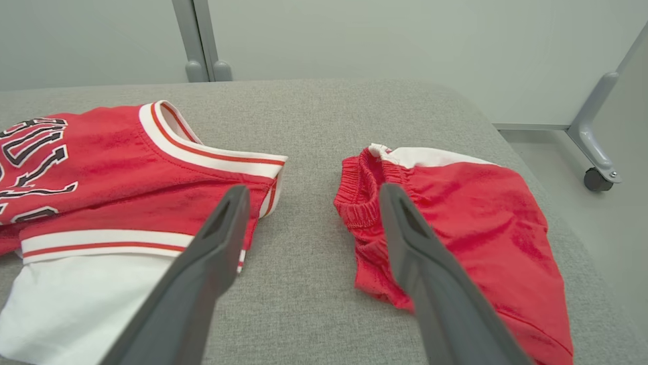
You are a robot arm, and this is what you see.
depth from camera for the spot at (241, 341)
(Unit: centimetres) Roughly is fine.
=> Around 22 centimetres
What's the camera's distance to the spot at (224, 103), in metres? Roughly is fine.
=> Around 0.41 metres
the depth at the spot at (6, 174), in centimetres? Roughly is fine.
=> Around 25 centimetres
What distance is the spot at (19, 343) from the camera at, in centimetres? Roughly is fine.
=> Around 19 centimetres
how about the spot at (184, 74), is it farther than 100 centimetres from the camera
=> No
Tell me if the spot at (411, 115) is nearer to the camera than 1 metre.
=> Yes
